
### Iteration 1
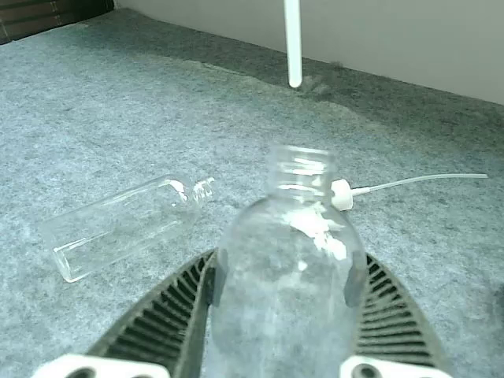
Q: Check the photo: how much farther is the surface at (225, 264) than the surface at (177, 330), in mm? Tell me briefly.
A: About 21 millimetres further away.

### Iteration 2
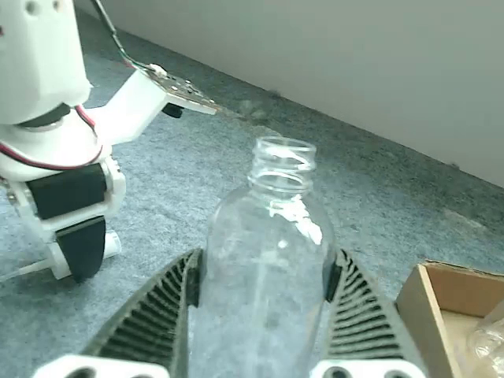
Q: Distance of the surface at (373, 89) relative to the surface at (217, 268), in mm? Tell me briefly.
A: Straight line: 383 millimetres.
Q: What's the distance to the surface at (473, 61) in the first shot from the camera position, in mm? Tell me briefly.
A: 376 millimetres.
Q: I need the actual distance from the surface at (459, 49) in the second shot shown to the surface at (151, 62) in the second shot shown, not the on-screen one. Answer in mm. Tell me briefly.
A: 394 millimetres or so.
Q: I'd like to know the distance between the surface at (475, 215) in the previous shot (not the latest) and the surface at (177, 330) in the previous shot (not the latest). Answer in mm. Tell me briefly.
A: approx 250 millimetres
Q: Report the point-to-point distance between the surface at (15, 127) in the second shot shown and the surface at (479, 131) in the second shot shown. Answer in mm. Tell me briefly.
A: That's roughly 426 millimetres.
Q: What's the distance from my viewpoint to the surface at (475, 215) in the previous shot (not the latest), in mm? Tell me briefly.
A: Close to 264 millimetres.
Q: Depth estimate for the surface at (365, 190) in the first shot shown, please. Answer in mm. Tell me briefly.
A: The camera is 267 millimetres from the surface at (365, 190) in the first shot shown.
